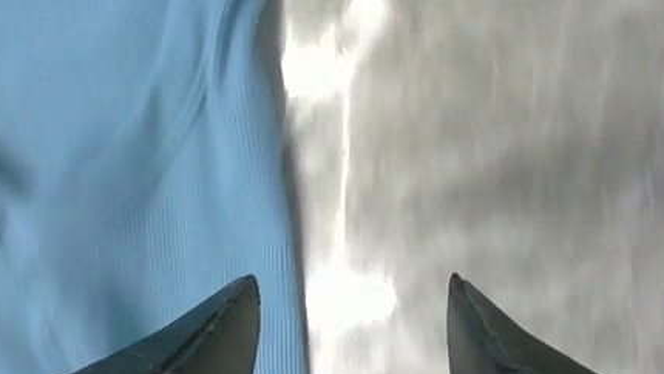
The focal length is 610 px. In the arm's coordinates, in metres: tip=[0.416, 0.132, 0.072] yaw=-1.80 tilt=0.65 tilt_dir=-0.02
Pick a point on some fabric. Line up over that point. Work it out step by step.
Fabric: at (73, 142)
Spot straight below the gripper: (386, 231)
Error right in the image ≈ -0.112 m
Error up in the image ≈ 0.029 m
Image right, in the arm's axes = (cos(yaw), sin(yaw)) = (cos(-1.80), sin(-1.80)) = (-0.227, -0.974)
Image up, in the arm's axes = (-sin(yaw), cos(yaw)) = (0.974, -0.227)
Move = error right × image right + error up × image up = -0.112 × (-0.227, -0.974) + 0.029 × (0.974, -0.227) = (0.054, 0.103) m
New position = tip + move = (0.416, 0.132) + (0.054, 0.103) = (0.470, 0.235) m
Length of the move = √(0.054² + 0.103²) = 0.116 m
Lined up already (within 0.02 m)? 0.116 ≥ 0.02, so no
